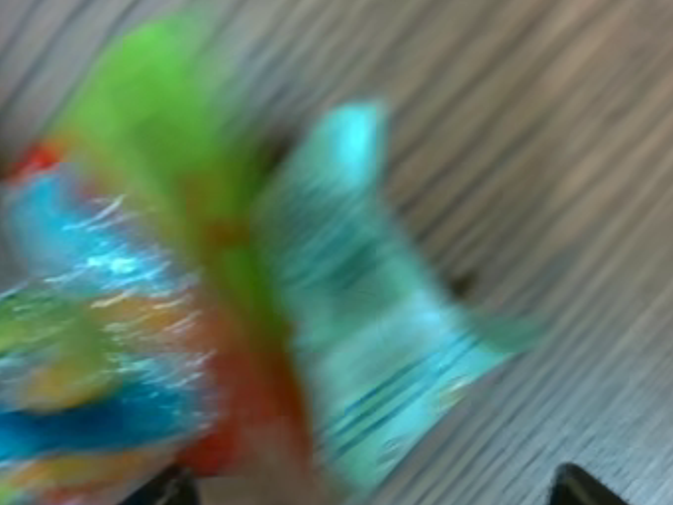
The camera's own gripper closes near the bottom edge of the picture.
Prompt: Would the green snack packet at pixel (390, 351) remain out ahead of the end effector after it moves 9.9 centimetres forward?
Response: No

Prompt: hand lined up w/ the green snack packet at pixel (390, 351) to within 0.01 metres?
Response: No

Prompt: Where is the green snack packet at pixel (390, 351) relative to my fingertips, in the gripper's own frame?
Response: 0.5 centimetres to the right, 2.2 centimetres down, 7.5 centimetres forward

